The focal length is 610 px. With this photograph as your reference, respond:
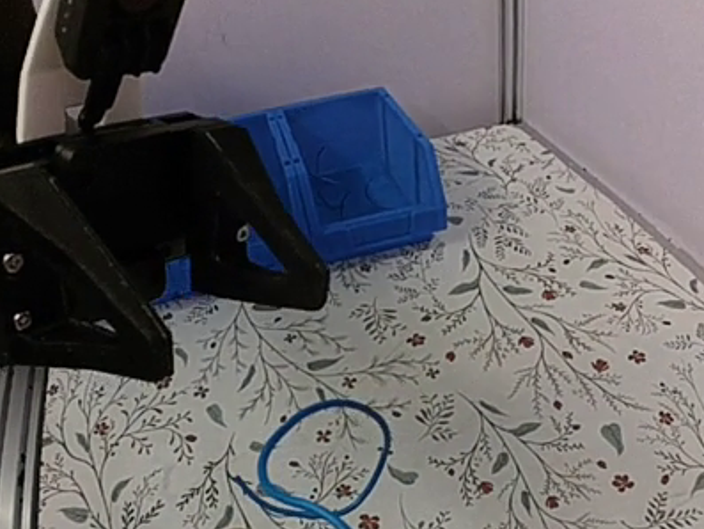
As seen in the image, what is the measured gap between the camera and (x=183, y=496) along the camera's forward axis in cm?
45.8

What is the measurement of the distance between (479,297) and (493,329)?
0.050 metres

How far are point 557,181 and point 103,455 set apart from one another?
0.639 meters

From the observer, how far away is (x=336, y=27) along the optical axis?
32.87 inches

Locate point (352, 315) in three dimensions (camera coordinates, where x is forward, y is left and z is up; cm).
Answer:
(61.1, 0.0, -5.1)

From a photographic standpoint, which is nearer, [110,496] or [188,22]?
[110,496]

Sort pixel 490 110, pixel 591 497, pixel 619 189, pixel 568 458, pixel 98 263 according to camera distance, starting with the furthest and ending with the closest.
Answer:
pixel 490 110, pixel 619 189, pixel 568 458, pixel 591 497, pixel 98 263

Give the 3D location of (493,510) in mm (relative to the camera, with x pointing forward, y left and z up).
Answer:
(417, -106, -183)

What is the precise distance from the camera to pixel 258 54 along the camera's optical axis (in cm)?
82.4

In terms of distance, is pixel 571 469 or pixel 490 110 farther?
pixel 490 110

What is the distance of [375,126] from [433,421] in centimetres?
46.5

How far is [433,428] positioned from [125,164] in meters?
0.367

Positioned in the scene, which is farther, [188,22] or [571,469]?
[188,22]

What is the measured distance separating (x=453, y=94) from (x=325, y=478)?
69.0 cm

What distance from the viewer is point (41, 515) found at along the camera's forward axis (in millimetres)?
448

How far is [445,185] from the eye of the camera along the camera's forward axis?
793mm

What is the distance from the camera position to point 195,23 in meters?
0.774

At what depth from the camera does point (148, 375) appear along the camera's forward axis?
0.493ft

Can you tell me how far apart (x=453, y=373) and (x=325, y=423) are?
123mm

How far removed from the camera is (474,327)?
576 mm

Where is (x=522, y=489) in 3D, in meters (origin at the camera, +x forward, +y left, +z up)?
(0.429, -0.130, -0.171)

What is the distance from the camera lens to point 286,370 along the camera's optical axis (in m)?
0.559

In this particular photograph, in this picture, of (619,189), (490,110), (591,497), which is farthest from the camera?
(490,110)
